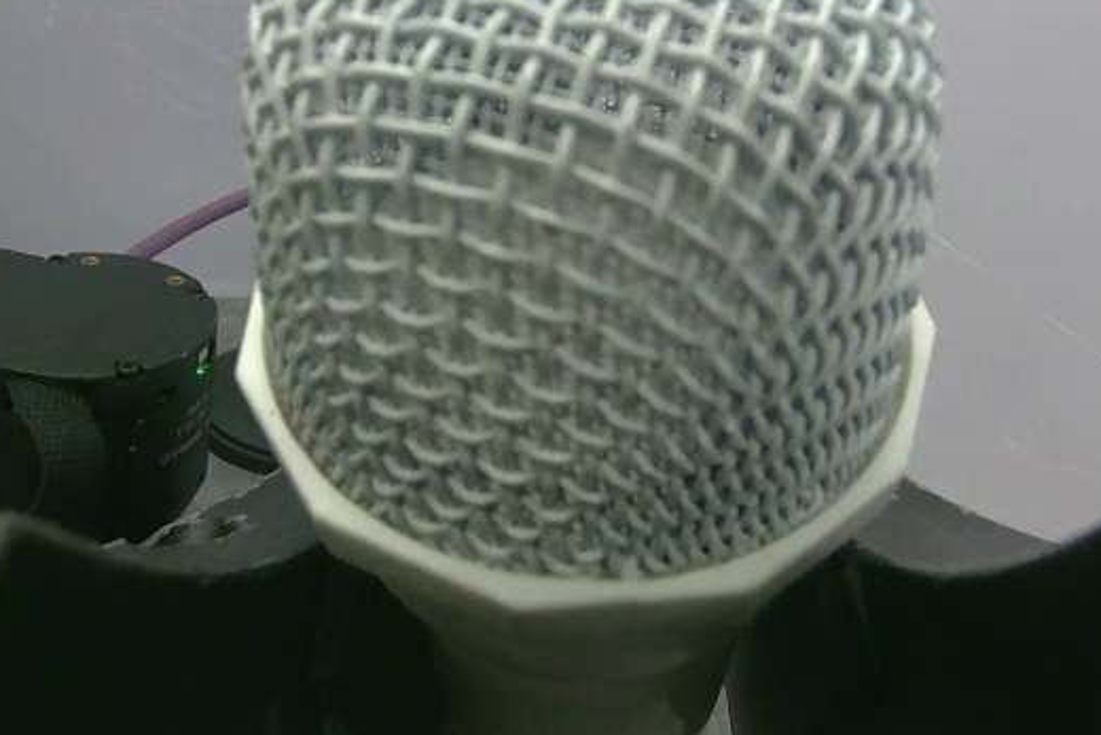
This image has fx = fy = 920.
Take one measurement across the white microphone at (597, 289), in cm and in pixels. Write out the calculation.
Actual size ≈ 4.8 cm
Opposite edges: (258, 285), (916, 294)
Size in pixels = √((916 − 258)² + (294 − 285)²) = 658 px
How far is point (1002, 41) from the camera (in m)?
0.62
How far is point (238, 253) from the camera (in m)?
0.72
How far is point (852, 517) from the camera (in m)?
0.07
